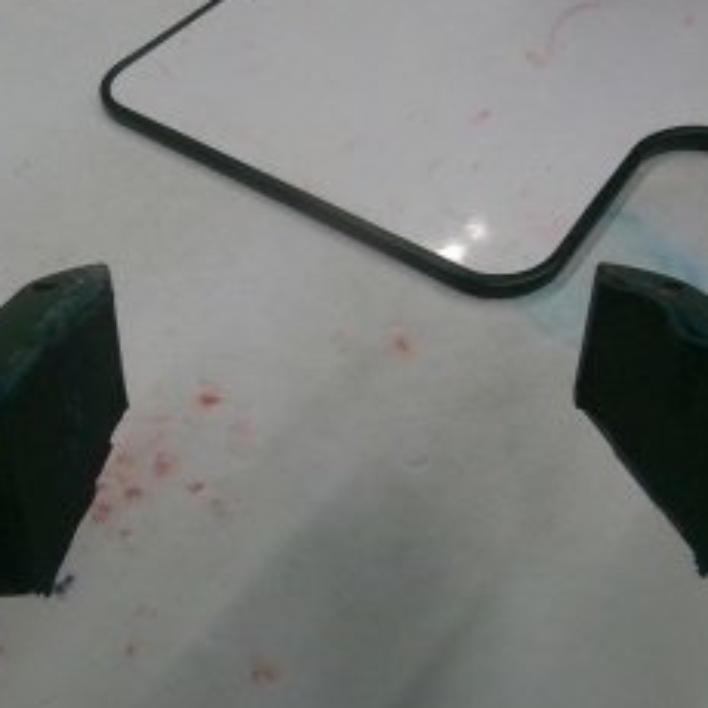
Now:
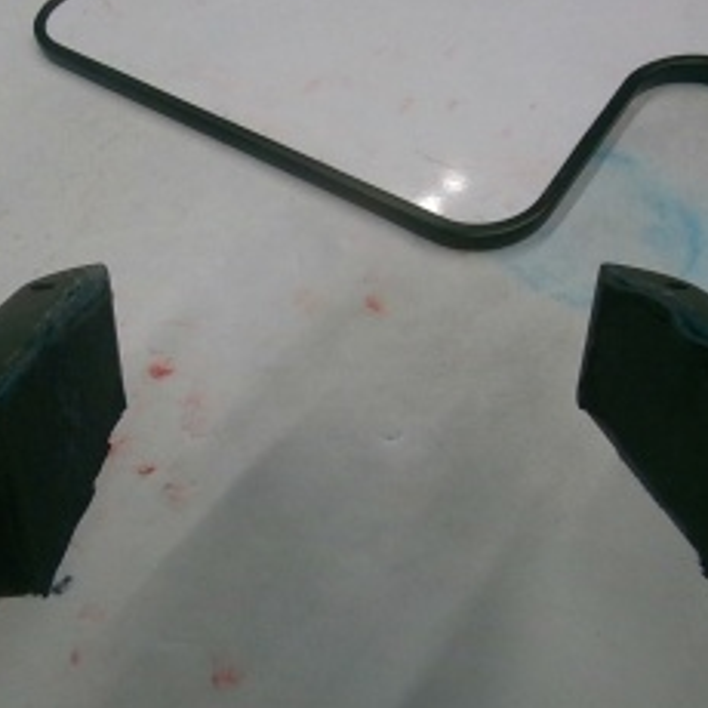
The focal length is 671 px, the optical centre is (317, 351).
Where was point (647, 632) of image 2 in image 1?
[646, 646]
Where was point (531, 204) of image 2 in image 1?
[546, 257]
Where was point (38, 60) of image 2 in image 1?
[103, 119]
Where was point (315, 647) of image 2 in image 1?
[344, 649]
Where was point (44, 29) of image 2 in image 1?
[109, 91]
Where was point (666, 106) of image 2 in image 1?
[671, 171]
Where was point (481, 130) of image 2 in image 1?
[502, 190]
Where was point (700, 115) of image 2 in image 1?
[703, 180]
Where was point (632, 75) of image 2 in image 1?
[641, 142]
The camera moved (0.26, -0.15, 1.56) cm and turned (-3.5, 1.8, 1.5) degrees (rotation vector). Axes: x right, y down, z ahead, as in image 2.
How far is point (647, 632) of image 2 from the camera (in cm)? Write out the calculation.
In image 1: (646, 646)
Lens distortion: small
Corrected for the turn = (646, 646) rotated by (3.5, -1.8, -1.5) degrees = (620, 586)
Disparity in y = 586 - 632 = -46 px
Pixels from centre = 586 - 351 = 235 px
Depth = (focal length · move down - pixels from centre · move ahead) / disparity = (671 · (-0.15) - 235 · 1.56) / (-46) = (-100.65 - 366.6) / (-46) = -467.25 / (-46) = 10.2 cm
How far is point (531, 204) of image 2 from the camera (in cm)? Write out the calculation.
In image 1: (546, 257)
Lens distortion: small
Corrected for the turn = (546, 257) rotated by (3.5, -1.8, -1.5) degrees = (522, 210)
Disparity in x = 522 - 531 = -9 px, too small to triangulate
Depth by eye ≈ 14.6 cm
